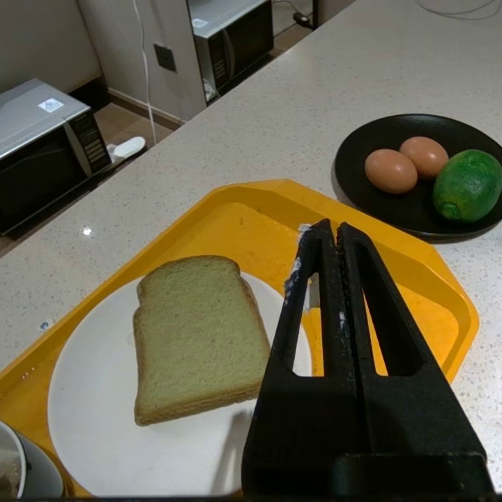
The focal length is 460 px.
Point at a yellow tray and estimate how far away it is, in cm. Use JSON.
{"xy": [240, 224], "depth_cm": 48.8}
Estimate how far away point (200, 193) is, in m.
0.521
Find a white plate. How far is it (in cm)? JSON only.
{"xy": [176, 457], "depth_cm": 33.2}
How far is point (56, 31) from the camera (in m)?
1.812
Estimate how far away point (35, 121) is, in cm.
161.3
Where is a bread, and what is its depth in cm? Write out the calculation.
Pixel: (200, 337)
Opposite edges: (135, 349), (261, 318)
Apparent span = sqrt((261 - 135)^2 + (349 - 318)^2) = 130 px
Physical span ≈ 10.4 cm
Distance = focal length * physical span / apparent span = 460 * 10.4 / 130 = 36.8 cm
